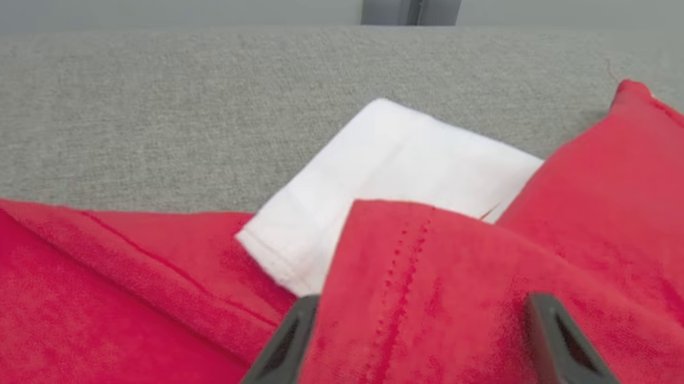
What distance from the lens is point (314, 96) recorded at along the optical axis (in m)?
0.214

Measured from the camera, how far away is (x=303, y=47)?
0.793ft

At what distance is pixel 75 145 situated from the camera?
17.7 centimetres

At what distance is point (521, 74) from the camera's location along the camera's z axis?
25.5 centimetres

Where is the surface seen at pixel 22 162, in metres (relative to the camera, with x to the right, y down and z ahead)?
(-0.095, -0.008, 0.170)

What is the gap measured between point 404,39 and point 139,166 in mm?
149

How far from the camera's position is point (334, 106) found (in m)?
0.209

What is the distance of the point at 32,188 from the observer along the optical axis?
6.41 inches

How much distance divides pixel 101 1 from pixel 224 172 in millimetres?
380

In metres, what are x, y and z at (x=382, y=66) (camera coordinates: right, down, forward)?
(0.020, -0.057, 0.237)

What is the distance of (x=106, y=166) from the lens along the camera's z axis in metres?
0.172

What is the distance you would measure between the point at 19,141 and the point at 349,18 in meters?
0.424

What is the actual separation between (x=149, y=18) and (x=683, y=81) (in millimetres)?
447

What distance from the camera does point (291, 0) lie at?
1.724 ft

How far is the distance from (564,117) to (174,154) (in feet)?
0.562

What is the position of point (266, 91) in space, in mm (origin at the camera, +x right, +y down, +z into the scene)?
(-29, -39, 212)

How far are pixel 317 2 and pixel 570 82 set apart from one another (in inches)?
13.16

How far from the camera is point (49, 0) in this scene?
47.3cm
